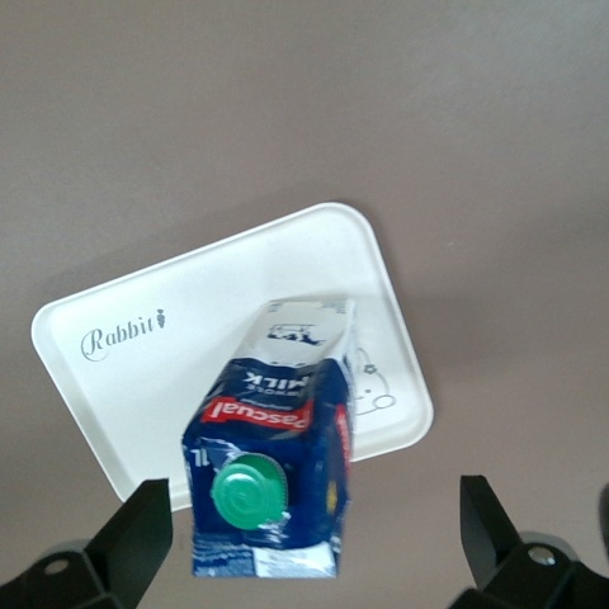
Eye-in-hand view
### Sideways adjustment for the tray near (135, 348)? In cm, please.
Best guess: 16.9 centimeters to the left.

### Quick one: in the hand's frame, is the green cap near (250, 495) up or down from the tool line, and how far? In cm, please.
Move 2.8 centimeters down.

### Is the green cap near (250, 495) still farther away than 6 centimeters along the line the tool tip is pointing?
no

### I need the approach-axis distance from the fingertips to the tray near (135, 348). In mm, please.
The tray near (135, 348) is 258 millimeters ahead.

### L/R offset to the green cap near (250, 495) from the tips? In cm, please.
3.1 centimeters to the left.

